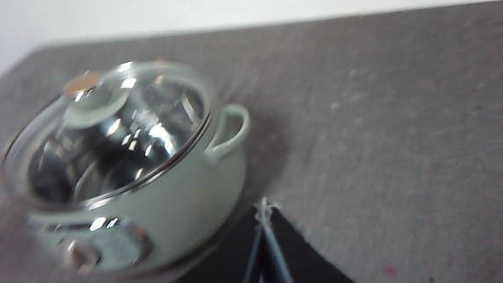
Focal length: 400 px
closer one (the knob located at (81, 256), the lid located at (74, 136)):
the knob
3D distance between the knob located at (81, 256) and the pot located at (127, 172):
18cm
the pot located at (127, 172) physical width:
23cm
